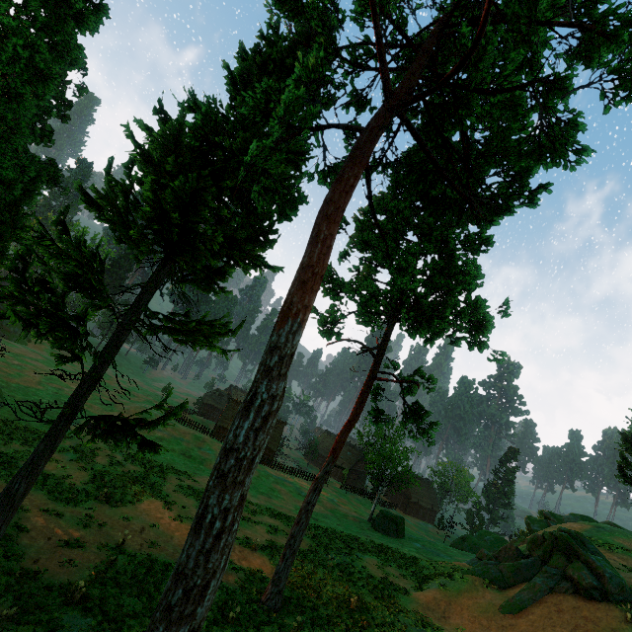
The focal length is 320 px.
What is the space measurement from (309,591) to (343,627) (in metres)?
3.72

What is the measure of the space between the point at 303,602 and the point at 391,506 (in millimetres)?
56753

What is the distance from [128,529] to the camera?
748 inches

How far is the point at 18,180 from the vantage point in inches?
661

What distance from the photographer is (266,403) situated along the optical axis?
743cm

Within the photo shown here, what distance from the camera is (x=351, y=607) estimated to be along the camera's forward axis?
1809 cm

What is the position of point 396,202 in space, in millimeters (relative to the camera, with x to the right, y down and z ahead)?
(4700, -6603, 18453)

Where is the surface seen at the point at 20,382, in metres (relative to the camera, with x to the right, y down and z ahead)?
(-34.57, 7.79, 36.94)

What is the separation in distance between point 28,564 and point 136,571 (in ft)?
14.6

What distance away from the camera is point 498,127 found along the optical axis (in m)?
14.0

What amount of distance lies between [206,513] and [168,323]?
11754 mm

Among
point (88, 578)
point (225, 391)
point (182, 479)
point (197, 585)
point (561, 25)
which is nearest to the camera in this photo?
point (197, 585)

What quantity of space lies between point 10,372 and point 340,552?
42947mm

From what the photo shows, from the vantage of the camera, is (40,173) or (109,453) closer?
(40,173)

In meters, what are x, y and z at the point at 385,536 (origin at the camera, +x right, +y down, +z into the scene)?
(8.03, 25.47, 36.47)

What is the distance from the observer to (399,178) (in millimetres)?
18875

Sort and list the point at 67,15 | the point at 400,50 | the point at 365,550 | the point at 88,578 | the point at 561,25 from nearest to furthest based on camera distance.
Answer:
the point at 561,25 → the point at 67,15 → the point at 88,578 → the point at 400,50 → the point at 365,550

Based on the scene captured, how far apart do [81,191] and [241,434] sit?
1443 centimetres

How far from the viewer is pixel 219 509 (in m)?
6.62

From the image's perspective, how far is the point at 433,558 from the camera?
3203 cm

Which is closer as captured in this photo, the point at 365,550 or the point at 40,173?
the point at 40,173

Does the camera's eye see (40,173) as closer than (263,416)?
No

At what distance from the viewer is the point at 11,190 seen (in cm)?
1284
